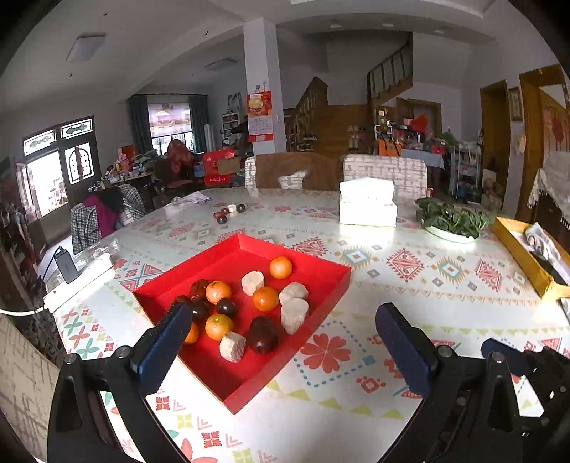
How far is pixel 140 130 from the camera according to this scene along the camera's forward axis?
13.372 feet

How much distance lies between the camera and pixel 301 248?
0.422 meters

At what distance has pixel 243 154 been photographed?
2816 millimetres

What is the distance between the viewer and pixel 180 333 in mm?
87

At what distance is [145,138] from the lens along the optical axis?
4238 mm

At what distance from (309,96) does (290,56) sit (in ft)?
5.074

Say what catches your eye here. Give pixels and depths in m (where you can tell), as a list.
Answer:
- yellow box [527, 256]
- white tissue box [367, 206]: 0.467 m
- red tray [321, 270]: 0.321 m

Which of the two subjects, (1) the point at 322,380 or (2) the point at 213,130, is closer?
(1) the point at 322,380

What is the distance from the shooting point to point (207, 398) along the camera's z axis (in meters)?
0.165

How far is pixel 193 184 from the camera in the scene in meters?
3.318

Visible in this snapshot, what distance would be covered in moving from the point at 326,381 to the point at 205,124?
725.2 cm

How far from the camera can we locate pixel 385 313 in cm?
9.3

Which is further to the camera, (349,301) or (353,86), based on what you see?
(353,86)

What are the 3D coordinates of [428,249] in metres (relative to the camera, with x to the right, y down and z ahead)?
(0.287, 0.019, 0.370)

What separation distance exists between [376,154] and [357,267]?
249.3cm

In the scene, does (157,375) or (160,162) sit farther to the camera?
(160,162)

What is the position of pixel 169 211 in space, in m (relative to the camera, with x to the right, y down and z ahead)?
(-0.426, -0.105, 0.734)

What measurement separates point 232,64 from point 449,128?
5.256 metres
